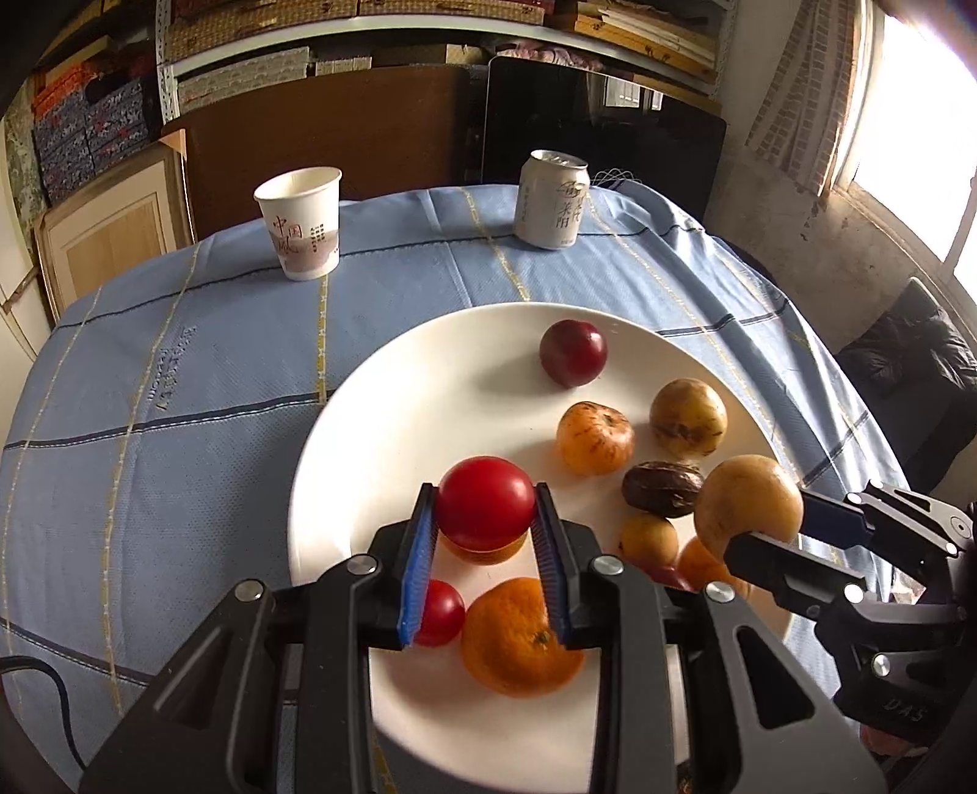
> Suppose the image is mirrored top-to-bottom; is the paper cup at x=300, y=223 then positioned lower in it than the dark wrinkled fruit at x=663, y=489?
yes
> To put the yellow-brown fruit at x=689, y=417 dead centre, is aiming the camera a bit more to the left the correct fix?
no
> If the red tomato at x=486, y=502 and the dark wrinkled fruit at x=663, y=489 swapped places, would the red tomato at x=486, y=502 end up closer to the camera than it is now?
no
